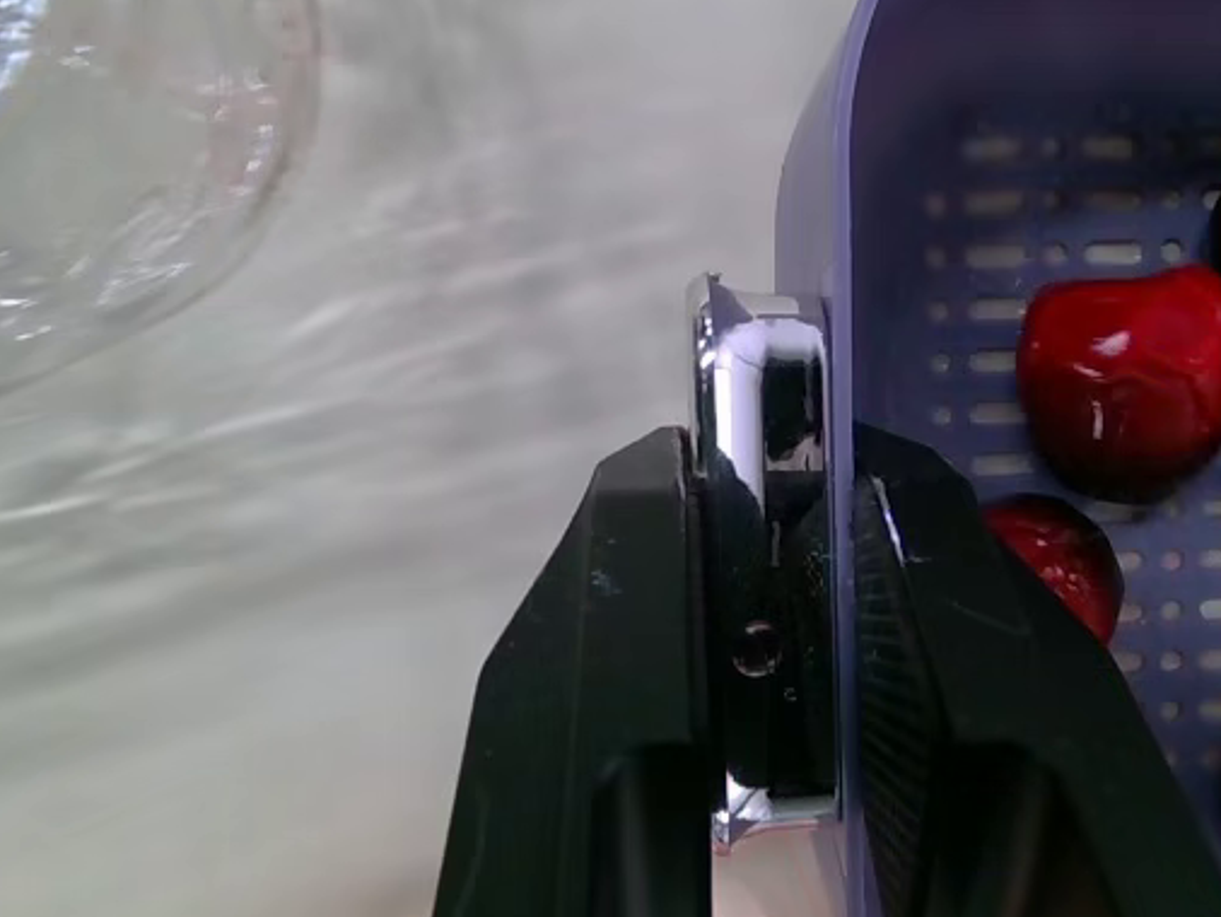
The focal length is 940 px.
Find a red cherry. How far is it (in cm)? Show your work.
Location: (1132, 368)
Endpoints: (1123, 279), (1152, 495)
Size in pixels = √((1152 − 1123)² + (495 − 279)²) = 218 px
Real size ≈ 2.8 cm
Distance = focal length × real size ÷ size in pixels = 940 × 2.8 ÷ 218 = 12.1 cm
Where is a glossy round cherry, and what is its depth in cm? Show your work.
Location: (1050, 536)
Endpoints: (1013, 497), (1121, 604)
Size in pixels = √((1121 − 1013)² + (604 − 497)²) = 152 px
Real size ≈ 1.9 cm
Distance = focal length × real size ÷ size in pixels = 940 × 1.9 ÷ 152 = 11.8 cm
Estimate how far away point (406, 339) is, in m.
0.138
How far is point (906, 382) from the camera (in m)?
0.131
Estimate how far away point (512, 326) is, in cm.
13.9
